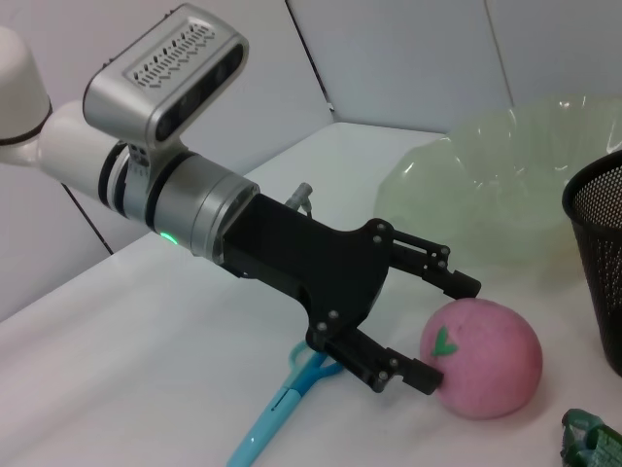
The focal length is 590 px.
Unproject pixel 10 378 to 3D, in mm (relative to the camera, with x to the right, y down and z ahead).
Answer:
(-320, 150, 619)

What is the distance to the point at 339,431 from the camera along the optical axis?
37.2 centimetres

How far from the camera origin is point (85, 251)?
2.734 ft

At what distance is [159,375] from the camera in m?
0.511

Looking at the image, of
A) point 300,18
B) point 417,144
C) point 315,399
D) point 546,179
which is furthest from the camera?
point 300,18

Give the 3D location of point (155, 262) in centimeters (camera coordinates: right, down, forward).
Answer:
(-20.2, 3.4, 73.7)

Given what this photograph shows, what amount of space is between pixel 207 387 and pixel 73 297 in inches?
14.09

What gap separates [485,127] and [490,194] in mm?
65

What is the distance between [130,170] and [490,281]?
0.268m

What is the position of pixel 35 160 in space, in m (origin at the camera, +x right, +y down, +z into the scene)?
(-0.168, -0.044, 0.354)

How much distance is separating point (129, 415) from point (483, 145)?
0.393 meters

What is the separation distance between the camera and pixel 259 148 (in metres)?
0.919

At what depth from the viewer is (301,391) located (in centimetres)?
40.9

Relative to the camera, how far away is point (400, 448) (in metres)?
0.343

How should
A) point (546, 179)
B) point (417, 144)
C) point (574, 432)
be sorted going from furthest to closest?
point (417, 144) → point (546, 179) → point (574, 432)

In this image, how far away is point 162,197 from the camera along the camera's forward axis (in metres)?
0.321

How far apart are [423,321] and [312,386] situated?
0.093 meters

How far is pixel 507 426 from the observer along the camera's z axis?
32.6 cm

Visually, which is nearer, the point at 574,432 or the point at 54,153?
the point at 574,432

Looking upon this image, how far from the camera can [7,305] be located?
0.793 metres

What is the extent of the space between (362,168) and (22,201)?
0.445m

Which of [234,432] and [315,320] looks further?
[234,432]

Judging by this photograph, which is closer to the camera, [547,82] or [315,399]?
[315,399]
